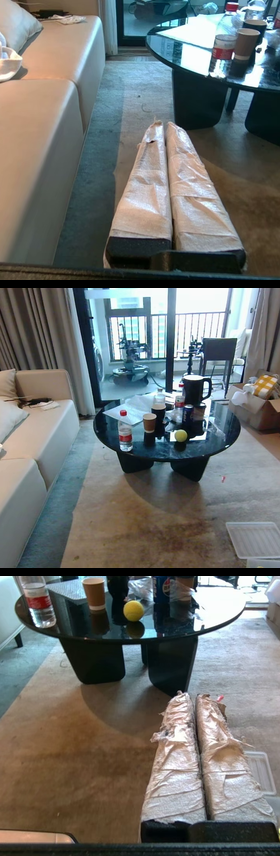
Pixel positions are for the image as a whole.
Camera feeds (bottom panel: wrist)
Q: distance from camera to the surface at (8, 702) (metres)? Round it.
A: Estimated at 1.31 m.
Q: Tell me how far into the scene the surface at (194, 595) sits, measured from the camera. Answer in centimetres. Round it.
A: 105 cm from the camera.
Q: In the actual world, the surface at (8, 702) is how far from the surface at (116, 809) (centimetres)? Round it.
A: About 83 cm apart.
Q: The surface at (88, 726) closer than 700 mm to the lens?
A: No
